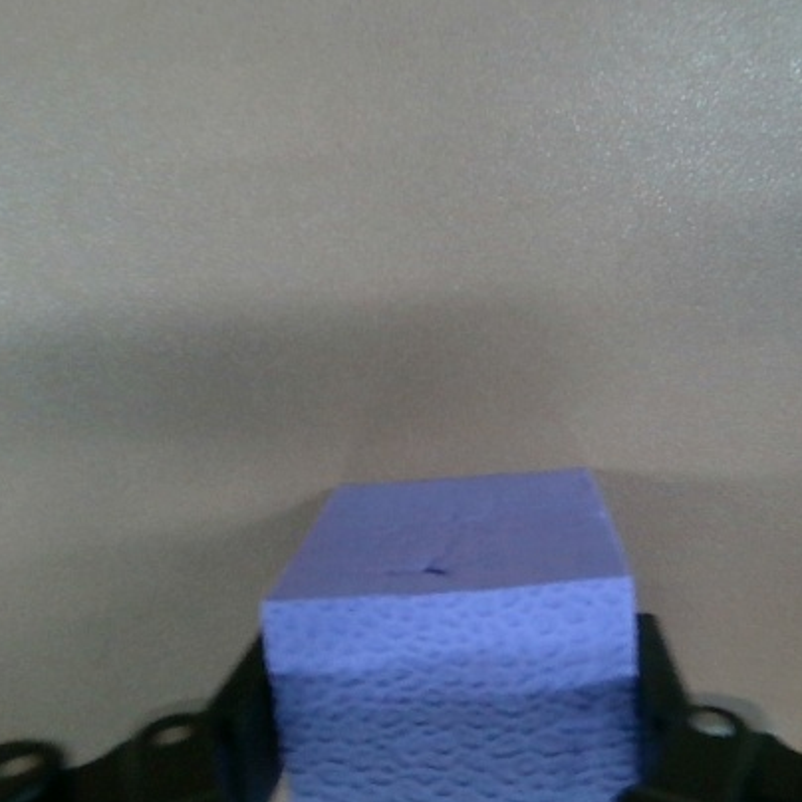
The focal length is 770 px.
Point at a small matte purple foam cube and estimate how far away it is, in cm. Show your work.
Position in the image: (449, 622)
Edge pixels: (268, 666), (633, 652)
Span in pixels = sqrt((633 - 268)^2 + (666 - 652)^2) = 365 px
Real span ≈ 6.0 cm
Distance from the camera = focal length * real span / span in pixels = 770 * 6.0 / 365 = 12.7 cm
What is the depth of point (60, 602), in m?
0.181
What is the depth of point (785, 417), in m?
0.179
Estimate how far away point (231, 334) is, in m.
0.172
